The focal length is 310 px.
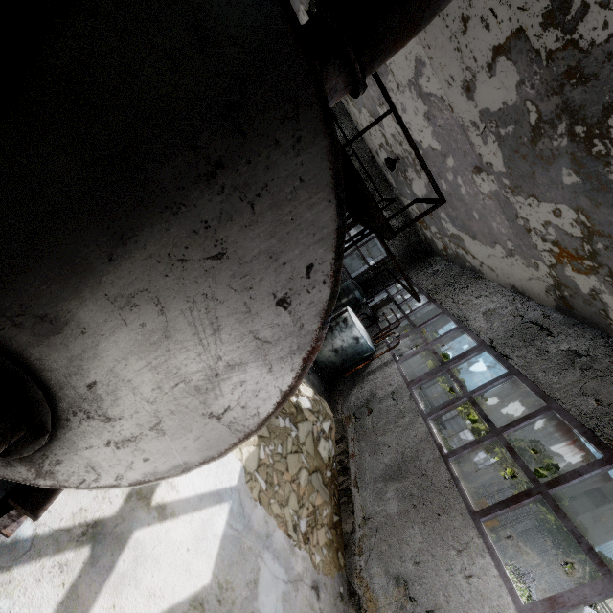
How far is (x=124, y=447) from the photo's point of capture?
2068 millimetres

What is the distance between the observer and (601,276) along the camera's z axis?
5629mm

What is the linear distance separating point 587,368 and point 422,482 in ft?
13.4

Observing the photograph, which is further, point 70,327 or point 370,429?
point 370,429

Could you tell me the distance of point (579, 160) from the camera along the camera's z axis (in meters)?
4.57

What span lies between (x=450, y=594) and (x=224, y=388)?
216 inches

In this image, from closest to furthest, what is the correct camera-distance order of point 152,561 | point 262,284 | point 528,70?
1. point 262,284
2. point 152,561
3. point 528,70

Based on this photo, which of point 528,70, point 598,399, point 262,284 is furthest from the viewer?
point 598,399

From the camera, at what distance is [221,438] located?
6.63ft

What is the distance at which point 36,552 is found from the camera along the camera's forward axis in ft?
8.14

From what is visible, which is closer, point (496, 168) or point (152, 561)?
point (152, 561)

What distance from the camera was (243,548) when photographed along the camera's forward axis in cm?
420

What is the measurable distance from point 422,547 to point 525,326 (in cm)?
597

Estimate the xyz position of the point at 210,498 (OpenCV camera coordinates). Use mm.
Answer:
(-1316, 2626, 4191)

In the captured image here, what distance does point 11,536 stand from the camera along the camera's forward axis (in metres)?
2.41

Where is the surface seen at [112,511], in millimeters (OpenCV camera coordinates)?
(-1963, 2079, 3102)

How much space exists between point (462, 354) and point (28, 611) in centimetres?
925

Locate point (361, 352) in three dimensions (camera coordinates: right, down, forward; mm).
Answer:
(2002, 1689, 11141)

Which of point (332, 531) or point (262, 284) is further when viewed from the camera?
point (332, 531)

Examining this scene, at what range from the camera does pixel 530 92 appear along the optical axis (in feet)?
15.2

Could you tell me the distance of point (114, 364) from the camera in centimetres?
185

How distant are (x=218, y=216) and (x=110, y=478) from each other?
2.01 metres

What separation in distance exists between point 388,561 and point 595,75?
788cm
